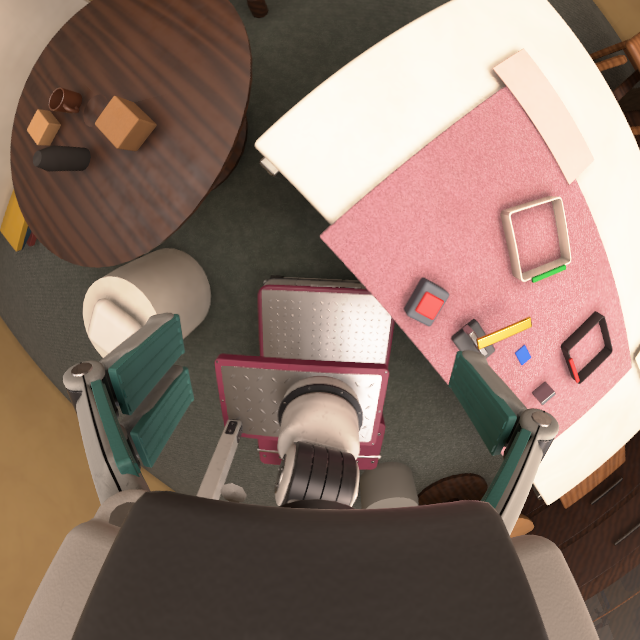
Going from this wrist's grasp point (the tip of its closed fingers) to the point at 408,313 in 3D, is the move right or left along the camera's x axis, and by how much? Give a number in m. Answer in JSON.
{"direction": "right", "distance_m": 0.172}

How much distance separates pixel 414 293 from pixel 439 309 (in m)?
0.059

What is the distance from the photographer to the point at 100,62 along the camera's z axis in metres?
0.506

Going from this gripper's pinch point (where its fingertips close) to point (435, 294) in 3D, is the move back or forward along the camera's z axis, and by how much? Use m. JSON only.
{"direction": "forward", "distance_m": 0.435}

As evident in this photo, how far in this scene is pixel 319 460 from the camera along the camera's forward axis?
1.366ft

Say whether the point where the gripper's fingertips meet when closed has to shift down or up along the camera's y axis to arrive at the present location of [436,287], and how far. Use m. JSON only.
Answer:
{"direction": "up", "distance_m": 0.082}

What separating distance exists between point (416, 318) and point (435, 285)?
7.5 centimetres

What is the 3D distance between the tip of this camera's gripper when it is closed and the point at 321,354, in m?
1.122

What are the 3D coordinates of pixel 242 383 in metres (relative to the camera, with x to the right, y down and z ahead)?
(-0.158, 0.130, 0.613)

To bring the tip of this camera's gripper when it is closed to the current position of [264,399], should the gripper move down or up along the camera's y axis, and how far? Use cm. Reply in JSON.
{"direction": "down", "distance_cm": 14.6}

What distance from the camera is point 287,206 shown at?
1.258m

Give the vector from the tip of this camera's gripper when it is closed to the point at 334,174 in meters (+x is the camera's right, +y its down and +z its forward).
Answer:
(0.027, -0.292, 0.406)

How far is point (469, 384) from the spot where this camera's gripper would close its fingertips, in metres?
0.063

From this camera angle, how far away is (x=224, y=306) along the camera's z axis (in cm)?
144.3

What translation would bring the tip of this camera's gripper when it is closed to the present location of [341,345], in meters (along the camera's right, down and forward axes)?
(0.086, 0.082, 1.097)

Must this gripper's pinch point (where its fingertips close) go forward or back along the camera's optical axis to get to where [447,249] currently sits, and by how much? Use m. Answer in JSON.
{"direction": "forward", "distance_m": 0.434}

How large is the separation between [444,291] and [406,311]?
8.5 centimetres

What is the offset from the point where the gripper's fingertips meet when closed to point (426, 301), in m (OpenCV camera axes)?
(0.202, -0.055, 0.433)

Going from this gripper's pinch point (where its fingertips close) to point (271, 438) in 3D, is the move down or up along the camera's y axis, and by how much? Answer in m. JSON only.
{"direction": "down", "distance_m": 0.251}

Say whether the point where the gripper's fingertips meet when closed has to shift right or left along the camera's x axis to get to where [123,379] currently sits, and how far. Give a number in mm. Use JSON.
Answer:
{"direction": "left", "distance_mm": 61}
